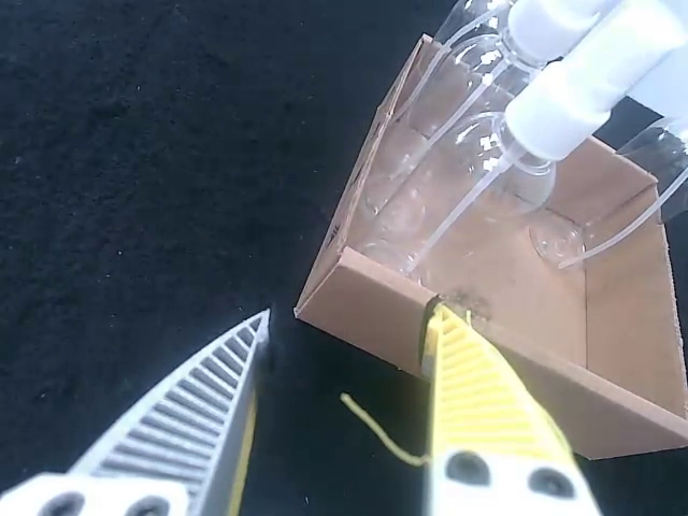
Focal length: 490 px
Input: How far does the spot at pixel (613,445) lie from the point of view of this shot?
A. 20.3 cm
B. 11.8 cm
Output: A
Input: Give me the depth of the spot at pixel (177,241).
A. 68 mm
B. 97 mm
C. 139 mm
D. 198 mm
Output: D
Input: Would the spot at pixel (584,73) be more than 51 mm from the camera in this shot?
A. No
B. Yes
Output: B
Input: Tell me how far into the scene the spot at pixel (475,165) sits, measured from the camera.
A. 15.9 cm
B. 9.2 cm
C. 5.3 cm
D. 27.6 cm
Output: A
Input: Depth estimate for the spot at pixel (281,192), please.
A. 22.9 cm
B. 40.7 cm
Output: A
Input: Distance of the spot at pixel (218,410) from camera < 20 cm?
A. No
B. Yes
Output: B
